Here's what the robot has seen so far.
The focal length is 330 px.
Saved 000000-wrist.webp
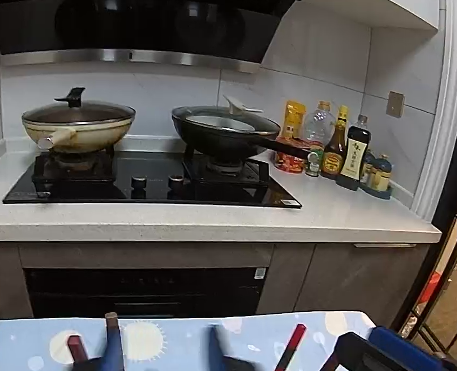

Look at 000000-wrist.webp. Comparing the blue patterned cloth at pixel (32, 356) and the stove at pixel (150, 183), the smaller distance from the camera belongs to the blue patterned cloth.
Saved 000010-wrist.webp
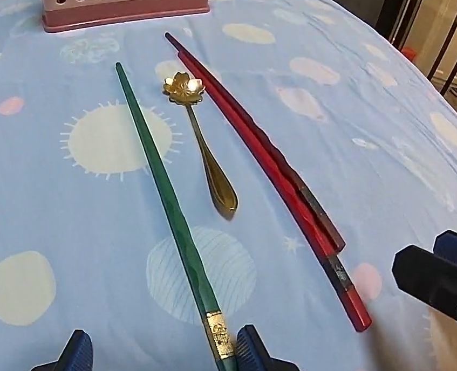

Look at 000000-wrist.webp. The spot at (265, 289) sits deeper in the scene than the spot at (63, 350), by 18.3 inches.
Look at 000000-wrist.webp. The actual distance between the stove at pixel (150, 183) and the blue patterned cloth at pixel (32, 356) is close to 22.2 inches.
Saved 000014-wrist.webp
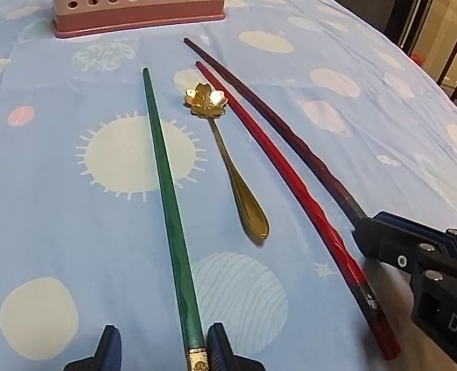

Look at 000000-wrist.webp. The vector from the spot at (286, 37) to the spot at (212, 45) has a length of 13.3 inches.
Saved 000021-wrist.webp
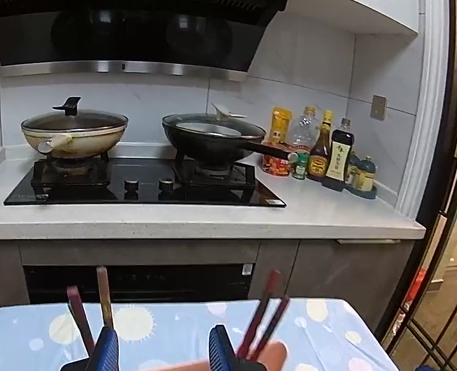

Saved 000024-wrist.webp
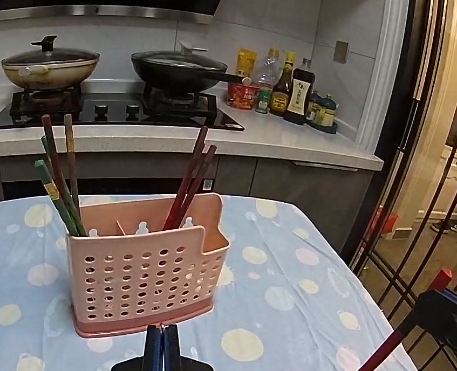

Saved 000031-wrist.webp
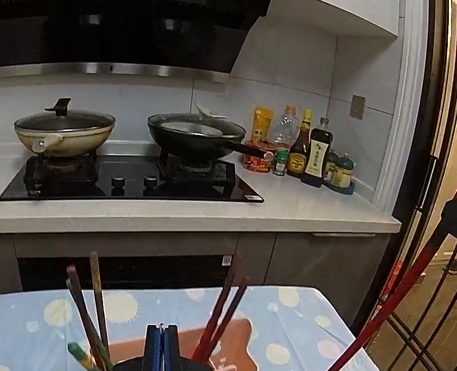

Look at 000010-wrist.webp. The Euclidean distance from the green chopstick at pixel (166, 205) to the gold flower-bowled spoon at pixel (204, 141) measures 2.2 inches.
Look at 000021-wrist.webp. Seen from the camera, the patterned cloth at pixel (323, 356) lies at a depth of 19.0 inches.
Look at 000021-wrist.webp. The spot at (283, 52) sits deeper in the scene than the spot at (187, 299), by 18.5 inches.
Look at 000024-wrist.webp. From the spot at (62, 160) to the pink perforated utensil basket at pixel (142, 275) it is 22.1 inches.
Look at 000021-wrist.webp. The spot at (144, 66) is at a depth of 43.3 inches.
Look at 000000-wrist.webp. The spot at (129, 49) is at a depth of 39.4 inches.
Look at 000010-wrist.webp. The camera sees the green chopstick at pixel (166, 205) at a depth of 6.3 inches.
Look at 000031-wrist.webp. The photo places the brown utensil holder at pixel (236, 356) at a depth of 14.6 inches.
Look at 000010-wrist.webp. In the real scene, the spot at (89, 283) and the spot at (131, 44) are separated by 8.7 inches, point to point.
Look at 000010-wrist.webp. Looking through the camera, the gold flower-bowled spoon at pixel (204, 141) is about 7.8 inches away.
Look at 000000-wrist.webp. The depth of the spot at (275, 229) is 29.8 inches.
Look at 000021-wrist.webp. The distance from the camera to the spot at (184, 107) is 49.0 inches.
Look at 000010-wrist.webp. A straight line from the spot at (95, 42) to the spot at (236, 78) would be 5.1 inches long.
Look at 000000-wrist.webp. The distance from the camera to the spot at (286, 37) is 47.5 inches.
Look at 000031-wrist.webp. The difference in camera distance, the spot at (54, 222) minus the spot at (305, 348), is 6.7 inches.
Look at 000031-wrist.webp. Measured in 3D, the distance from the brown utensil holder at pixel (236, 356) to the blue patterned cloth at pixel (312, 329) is 10.5 inches.
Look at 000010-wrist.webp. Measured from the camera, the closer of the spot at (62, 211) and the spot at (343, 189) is the spot at (62, 211).
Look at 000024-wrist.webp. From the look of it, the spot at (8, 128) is 29.4 inches from the camera.
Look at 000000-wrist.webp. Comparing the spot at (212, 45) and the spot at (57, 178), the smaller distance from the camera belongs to the spot at (57, 178).
